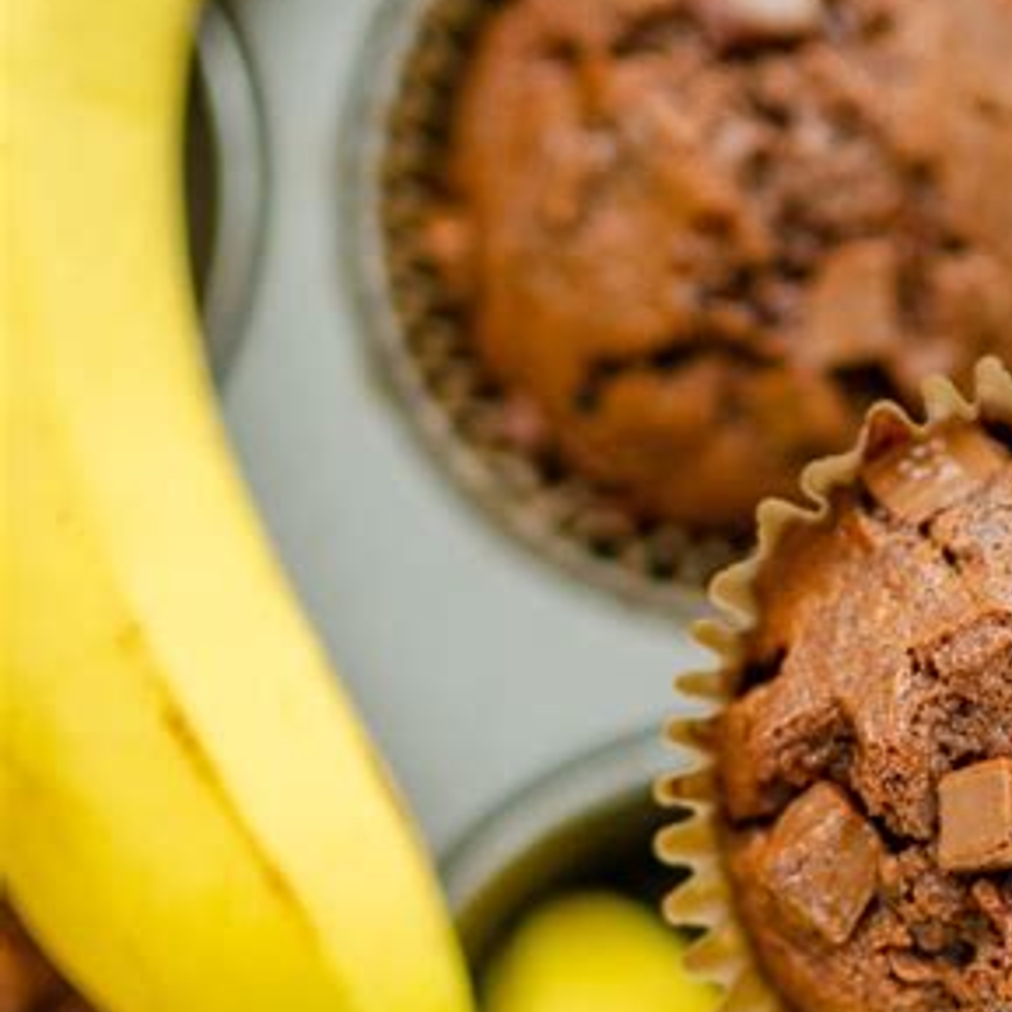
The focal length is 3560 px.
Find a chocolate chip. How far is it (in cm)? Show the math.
Pixel: (821, 863)
Endpoints: (817, 782), (828, 943)
Size in the image = sqrt((828 - 817)^2 + (943 - 782)^2) = 161 px
Physical size: about 1.2 cm
Distance = focal length * physical size / size in the image = 3560 * 1.2 / 161 = 26.5 cm
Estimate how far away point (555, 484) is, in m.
0.32
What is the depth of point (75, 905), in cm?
28.0
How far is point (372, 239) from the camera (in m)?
0.32
